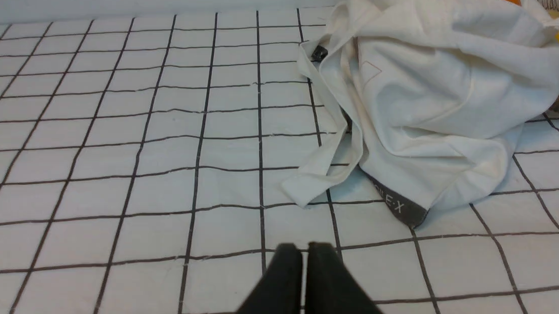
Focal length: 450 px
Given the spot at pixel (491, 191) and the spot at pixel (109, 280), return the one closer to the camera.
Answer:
the spot at pixel (109, 280)
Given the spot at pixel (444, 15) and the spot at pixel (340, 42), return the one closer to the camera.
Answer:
the spot at pixel (444, 15)
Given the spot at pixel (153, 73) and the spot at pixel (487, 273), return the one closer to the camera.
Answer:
the spot at pixel (487, 273)
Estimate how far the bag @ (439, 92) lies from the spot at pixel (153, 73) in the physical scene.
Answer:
approx. 272 mm
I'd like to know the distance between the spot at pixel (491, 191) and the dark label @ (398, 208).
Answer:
approx. 75 mm
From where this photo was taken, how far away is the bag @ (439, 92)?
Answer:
approx. 312 mm
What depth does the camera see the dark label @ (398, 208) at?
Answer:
approx. 299 mm
